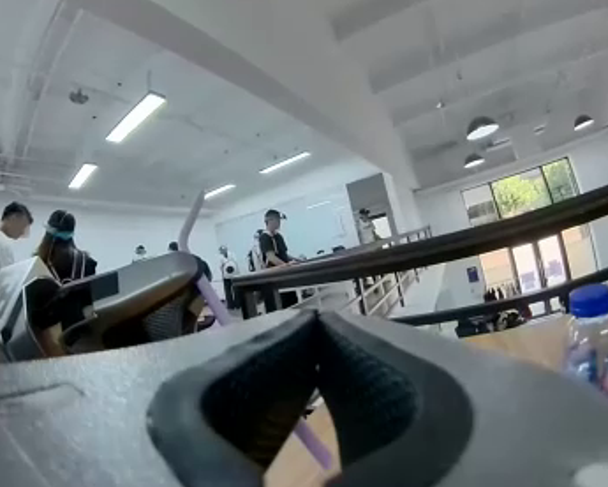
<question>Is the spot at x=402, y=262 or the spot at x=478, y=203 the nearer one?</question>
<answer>spot at x=402, y=262</answer>
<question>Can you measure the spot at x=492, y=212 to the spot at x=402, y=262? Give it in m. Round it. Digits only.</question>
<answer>6.6</answer>
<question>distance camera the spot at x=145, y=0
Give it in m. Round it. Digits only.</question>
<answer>0.7</answer>
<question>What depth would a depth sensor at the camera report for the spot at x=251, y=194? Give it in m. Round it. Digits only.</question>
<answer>6.6</answer>
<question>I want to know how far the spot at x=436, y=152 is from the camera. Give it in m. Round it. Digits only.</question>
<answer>6.1</answer>
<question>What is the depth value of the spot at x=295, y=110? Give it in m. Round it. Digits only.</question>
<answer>2.0</answer>
